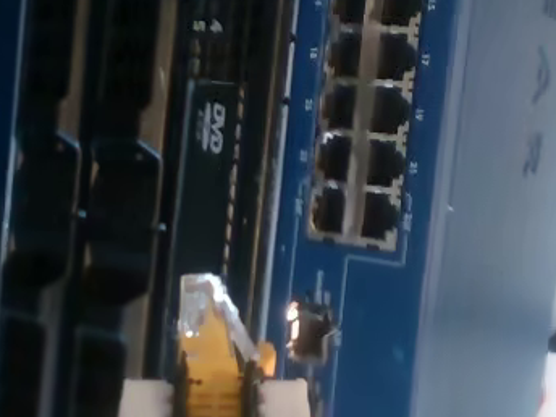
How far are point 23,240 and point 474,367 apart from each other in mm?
152

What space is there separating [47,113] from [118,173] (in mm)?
30

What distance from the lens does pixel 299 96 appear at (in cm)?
27.8

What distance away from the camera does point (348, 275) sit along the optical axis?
0.904 feet

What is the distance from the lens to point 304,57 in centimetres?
27.6

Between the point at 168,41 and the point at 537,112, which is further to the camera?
the point at 537,112

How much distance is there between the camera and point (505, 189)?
1.093 feet

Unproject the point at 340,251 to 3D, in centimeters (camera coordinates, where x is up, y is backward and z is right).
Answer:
(-1.2, -27.6, 1.7)

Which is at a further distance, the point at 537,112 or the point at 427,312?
the point at 537,112

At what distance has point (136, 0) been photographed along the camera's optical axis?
0.925 feet

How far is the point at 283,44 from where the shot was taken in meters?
0.273

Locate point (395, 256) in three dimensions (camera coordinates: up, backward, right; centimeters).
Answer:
(-1.3, -27.0, 3.2)

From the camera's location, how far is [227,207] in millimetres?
277

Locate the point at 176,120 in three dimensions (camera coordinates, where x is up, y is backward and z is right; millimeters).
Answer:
(25, -281, -29)

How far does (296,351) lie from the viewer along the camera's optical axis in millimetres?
282

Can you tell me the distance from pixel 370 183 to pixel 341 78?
3.0 centimetres

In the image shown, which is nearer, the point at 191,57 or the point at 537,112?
the point at 191,57

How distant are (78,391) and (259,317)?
6.2cm

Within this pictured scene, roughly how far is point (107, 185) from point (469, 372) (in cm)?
13.2

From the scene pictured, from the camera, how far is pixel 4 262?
1.004 feet

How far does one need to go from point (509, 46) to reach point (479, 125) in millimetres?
37
